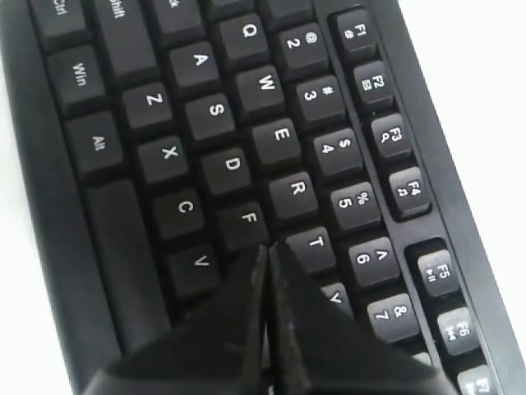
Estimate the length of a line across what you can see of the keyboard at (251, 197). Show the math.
Actual size ~ 14.6 cm
Opposite edges: (29, 197), (464, 197)
Size in pixels = 464 - 29 = 435 px
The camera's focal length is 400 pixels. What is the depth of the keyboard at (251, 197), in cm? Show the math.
Depth = focal length * actual size / size in pixels = 400 * 14.6 / 435 = 13.4 cm
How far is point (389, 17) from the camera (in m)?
0.144
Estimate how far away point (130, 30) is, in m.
0.137
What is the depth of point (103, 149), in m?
0.134
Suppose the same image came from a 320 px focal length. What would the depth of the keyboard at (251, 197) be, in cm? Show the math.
Depth = focal length * actual size / size in pixels = 320 * 14.6 / 435 = 10.7 cm
